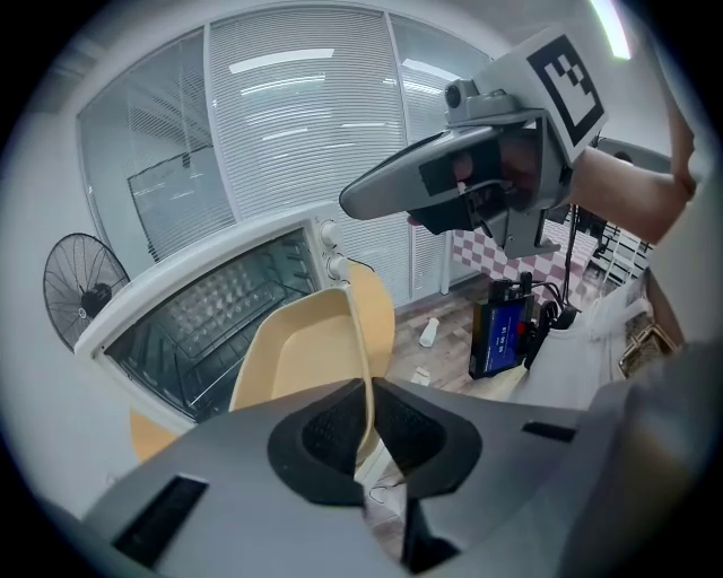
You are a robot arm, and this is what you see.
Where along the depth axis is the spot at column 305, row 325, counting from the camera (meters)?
0.209 meters
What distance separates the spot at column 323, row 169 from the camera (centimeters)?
81.9 centimeters
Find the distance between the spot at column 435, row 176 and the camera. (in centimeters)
7.9 centimeters
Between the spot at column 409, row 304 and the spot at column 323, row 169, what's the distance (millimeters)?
1222 millimeters
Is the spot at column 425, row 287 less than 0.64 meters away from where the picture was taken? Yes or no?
no
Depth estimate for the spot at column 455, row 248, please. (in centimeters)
123.3 centimeters
